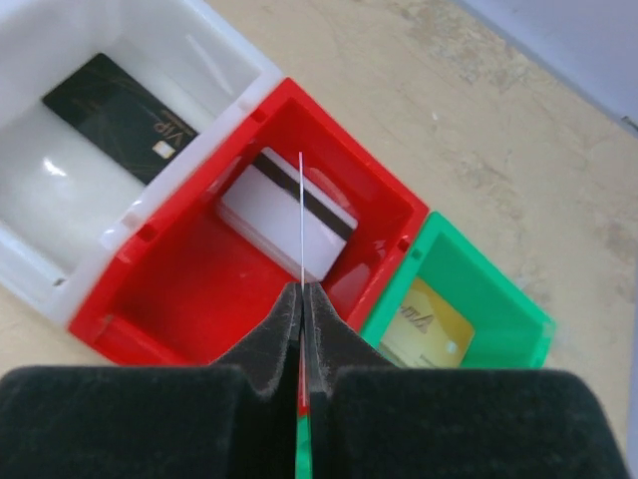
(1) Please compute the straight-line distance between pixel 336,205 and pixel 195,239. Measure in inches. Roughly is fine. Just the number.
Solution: 4
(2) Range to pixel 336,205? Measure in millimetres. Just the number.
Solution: 309
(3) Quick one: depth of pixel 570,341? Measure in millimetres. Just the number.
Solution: 404
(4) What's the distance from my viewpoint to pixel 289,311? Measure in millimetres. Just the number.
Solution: 113
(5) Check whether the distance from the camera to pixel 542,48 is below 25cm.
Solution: no
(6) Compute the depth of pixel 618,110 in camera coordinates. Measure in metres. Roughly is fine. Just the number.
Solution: 0.53
